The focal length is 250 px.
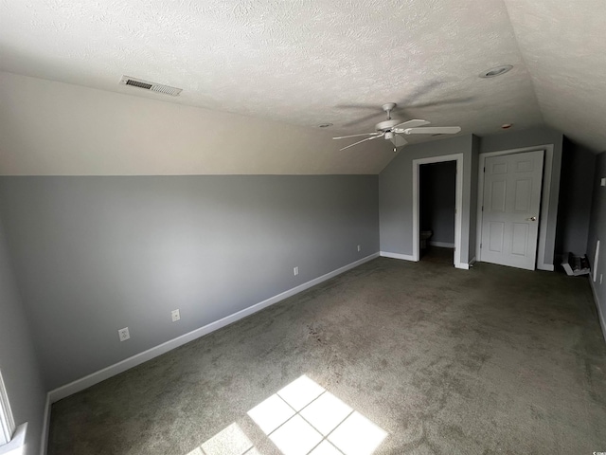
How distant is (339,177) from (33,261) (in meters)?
3.92

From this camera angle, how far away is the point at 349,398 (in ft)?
6.28

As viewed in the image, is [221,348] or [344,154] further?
[344,154]

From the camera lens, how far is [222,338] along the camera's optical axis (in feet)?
9.15

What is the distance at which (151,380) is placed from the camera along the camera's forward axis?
2.21 m

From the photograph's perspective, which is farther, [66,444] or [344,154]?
[344,154]

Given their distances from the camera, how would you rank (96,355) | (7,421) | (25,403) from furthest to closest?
(96,355)
(25,403)
(7,421)

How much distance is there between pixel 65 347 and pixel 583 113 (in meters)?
4.88

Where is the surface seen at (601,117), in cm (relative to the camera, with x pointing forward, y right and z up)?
(208, 246, 91)

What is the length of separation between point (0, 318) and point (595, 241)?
19.6 ft

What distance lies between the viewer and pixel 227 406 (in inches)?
75.0

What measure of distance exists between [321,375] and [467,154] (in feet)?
13.7

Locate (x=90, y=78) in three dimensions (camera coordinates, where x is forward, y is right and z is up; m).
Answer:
(1.56, -1.31, 0.92)

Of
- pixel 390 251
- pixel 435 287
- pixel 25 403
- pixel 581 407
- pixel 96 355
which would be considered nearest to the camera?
pixel 25 403

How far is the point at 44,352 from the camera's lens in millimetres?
1995

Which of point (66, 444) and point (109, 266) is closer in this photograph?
point (66, 444)

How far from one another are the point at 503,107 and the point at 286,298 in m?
3.51

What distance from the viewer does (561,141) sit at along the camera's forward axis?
3.79 meters

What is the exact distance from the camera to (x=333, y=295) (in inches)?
148

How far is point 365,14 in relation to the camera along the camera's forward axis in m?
1.16

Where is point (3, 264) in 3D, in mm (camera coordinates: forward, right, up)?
(1626, -1927, -241)

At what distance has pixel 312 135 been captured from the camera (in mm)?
3221

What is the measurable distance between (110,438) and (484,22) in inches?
131
